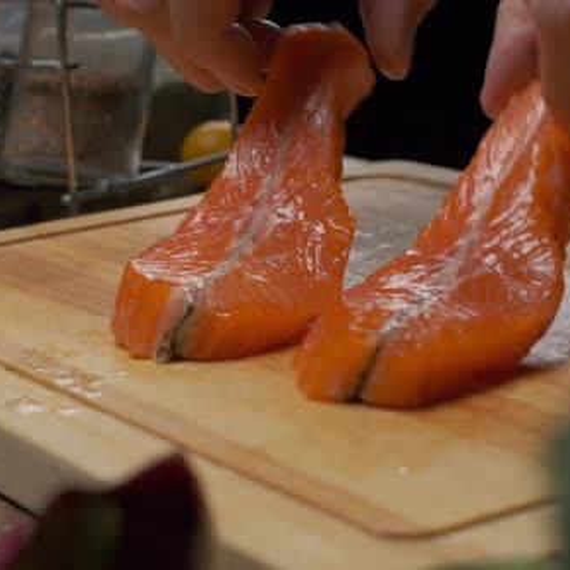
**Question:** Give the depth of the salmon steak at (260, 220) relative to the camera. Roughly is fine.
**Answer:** 28 in

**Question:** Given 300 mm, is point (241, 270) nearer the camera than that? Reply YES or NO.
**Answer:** NO

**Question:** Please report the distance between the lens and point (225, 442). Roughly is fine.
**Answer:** 23 in

